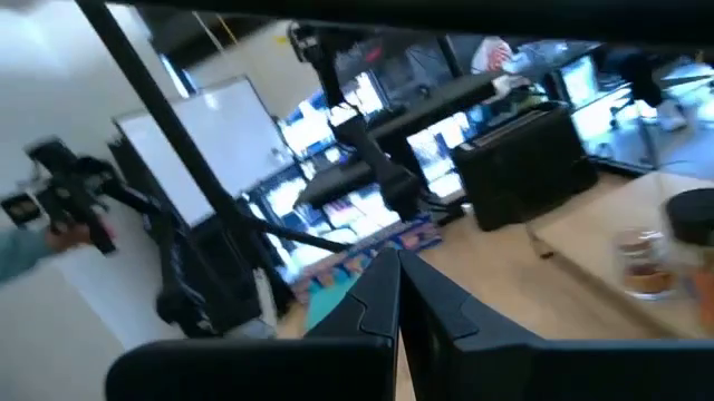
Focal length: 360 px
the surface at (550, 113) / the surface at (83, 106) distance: 2.60 m.
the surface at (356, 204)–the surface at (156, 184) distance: 1.81 m.
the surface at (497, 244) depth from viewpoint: 0.63 m.
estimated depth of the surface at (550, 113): 0.63 m.
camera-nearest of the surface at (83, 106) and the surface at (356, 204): The surface at (356, 204).
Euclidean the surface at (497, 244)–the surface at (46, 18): 2.79 m.
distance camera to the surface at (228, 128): 2.64 m.
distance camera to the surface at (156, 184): 2.37 m.
